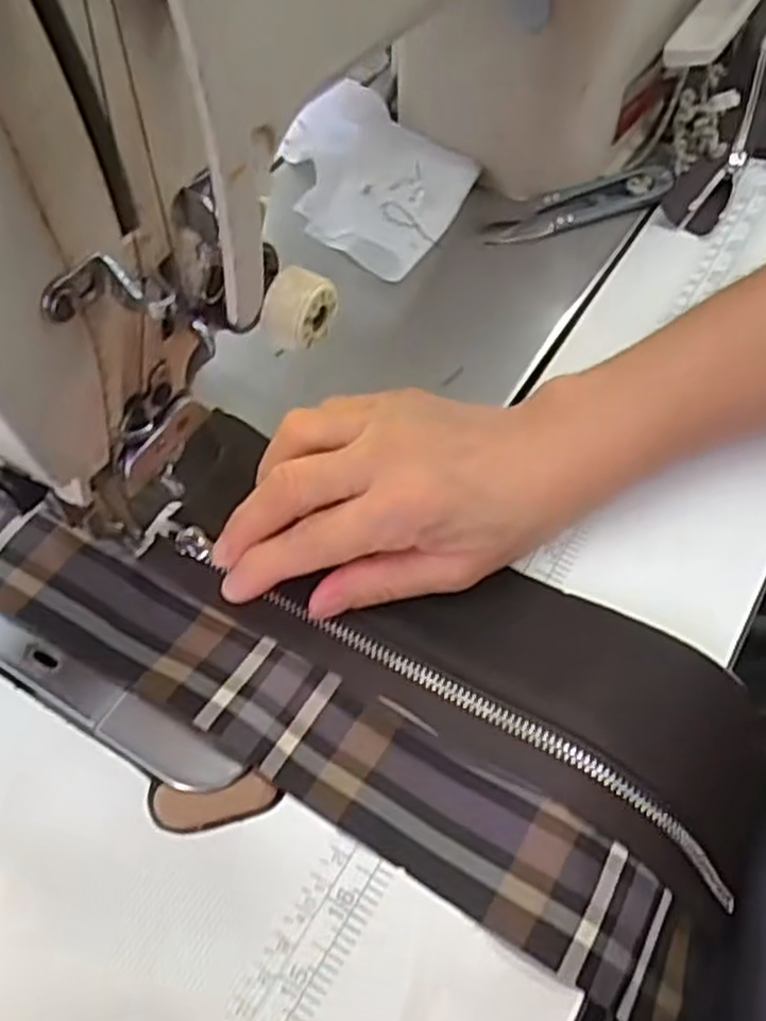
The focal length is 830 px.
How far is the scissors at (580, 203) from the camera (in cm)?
41.8
